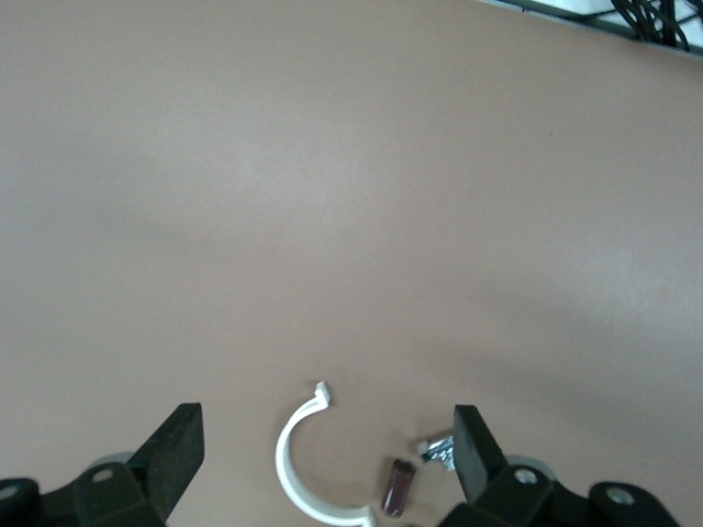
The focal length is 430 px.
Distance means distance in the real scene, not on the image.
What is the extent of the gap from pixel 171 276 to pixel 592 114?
1.787 ft

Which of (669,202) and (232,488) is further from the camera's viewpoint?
(232,488)

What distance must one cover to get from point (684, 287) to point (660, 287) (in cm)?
2.5

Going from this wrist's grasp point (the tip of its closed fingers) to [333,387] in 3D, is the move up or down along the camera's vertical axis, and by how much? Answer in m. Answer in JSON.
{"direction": "down", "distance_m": 0.089}

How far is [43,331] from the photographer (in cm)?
59.0

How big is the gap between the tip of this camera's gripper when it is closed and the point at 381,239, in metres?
0.367

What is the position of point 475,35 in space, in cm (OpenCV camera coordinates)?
(13.7, -26.5, 48.2)

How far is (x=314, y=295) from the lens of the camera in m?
0.533

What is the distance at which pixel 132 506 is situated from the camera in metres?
0.091

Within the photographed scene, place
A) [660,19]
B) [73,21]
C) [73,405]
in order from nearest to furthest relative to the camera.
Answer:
[660,19] → [73,21] → [73,405]

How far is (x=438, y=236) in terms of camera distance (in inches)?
19.95

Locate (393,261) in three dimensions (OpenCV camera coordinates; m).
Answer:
(0.047, -0.008, 0.517)

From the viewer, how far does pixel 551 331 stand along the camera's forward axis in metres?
0.499

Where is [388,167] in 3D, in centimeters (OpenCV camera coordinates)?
(4.0, -12.0, 50.8)

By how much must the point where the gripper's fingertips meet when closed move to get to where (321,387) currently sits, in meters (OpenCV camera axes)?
(-0.031, 0.085, 0.364)

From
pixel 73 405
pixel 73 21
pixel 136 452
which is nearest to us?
pixel 136 452

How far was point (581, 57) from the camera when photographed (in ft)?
1.538

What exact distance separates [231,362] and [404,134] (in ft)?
1.188

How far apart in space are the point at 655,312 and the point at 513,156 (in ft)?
0.789

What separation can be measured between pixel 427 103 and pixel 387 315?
25.6 centimetres

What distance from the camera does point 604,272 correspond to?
19.11 inches

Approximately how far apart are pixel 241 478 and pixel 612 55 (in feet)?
2.245

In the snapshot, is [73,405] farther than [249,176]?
Yes

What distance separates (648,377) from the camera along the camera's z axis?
1.603ft

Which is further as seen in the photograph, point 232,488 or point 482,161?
point 232,488

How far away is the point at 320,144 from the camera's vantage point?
0.516 metres

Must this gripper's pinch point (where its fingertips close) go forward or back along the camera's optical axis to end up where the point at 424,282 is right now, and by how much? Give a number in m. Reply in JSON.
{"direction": "forward", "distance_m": 0.350}
